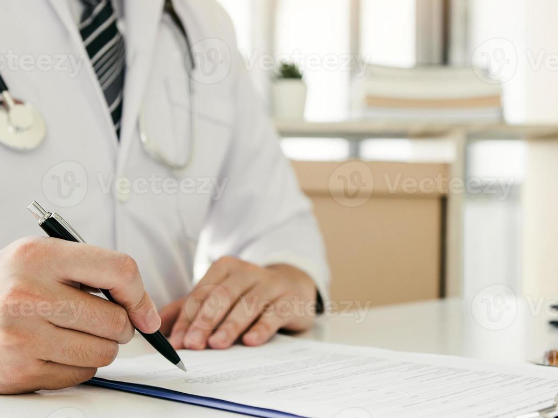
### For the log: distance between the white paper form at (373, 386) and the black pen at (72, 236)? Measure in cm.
around 18.3 cm

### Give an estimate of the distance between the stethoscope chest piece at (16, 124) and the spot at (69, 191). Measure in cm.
around 7.6 cm

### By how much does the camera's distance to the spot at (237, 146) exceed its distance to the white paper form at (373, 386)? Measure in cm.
around 48.3 cm

